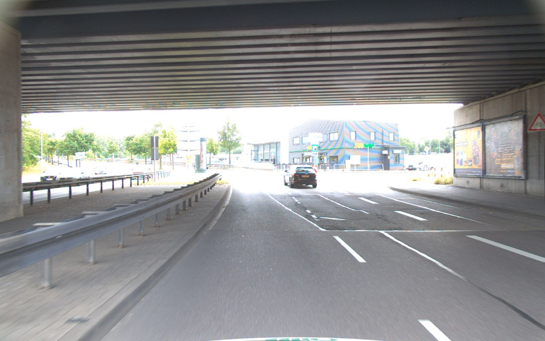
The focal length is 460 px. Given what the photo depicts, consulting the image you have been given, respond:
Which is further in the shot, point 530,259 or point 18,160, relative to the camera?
point 18,160

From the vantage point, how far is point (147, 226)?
10.6 metres

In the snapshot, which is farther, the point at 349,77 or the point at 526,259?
the point at 349,77

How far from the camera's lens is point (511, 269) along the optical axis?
714 cm

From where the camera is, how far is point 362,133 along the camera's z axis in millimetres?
70135

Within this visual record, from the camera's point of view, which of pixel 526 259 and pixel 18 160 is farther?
pixel 18 160

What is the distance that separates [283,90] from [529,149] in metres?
11.8

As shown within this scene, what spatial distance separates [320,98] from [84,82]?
41.4ft

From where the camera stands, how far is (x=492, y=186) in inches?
954

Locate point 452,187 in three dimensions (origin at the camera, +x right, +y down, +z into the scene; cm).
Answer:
(1010, 111, 2633)

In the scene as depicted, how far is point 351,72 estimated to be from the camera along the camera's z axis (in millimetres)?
18954

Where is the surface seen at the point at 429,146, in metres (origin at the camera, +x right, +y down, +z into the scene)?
(13.25, -1.73, 39.84)

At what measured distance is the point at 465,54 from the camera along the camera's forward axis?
53.9 feet

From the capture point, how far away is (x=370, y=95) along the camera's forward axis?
25.7 m

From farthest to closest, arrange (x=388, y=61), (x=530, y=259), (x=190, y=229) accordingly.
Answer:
(x=388, y=61) → (x=190, y=229) → (x=530, y=259)

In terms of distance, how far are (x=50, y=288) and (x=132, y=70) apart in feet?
46.6

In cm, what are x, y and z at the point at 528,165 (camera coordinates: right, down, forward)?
(1150, -9, 2091)

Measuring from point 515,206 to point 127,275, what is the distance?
14.8 meters

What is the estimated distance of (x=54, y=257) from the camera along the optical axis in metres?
4.57

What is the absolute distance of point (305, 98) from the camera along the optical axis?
26.5 meters

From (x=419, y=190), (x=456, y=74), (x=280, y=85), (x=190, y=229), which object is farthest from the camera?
(x=419, y=190)

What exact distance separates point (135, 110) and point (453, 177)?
2246 cm

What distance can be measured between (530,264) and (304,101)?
68.5 feet
